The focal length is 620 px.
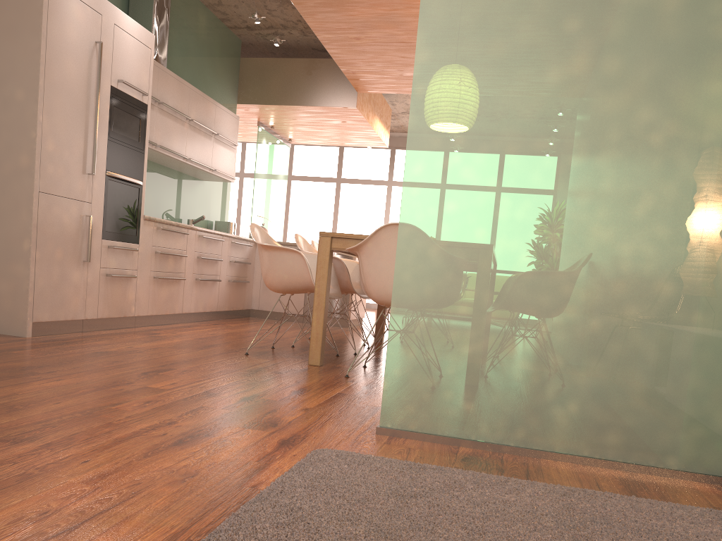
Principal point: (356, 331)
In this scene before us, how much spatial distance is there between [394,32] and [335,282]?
107 inches

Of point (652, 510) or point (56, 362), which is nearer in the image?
point (652, 510)

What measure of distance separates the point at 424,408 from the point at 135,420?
39.1 inches

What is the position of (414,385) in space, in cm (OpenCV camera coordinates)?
(21, 19, 219)

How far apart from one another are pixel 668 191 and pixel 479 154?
0.60m

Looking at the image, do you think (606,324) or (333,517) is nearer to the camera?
(333,517)

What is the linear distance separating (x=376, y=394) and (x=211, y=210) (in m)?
5.18

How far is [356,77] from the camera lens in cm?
694

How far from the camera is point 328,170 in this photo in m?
12.2

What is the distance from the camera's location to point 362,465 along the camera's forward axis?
69.1 inches

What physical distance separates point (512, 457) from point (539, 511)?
0.57 metres

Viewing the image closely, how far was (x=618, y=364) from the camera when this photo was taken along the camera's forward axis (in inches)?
80.0

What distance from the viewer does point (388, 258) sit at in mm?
3336

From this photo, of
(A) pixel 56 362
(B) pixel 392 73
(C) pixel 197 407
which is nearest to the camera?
(C) pixel 197 407

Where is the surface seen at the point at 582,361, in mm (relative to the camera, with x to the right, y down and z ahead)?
(746, 100, 2058)

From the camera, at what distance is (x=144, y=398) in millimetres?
2459

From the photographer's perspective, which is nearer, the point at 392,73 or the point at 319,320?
the point at 319,320

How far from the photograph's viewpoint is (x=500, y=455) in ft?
6.87

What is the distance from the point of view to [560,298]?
6.77ft

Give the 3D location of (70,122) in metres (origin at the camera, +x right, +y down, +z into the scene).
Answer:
(-1.85, -1.35, 4.01)

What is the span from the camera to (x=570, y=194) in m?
2.04

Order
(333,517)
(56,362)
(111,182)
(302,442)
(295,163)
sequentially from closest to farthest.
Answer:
(333,517) → (302,442) → (56,362) → (111,182) → (295,163)

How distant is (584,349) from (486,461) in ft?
1.62
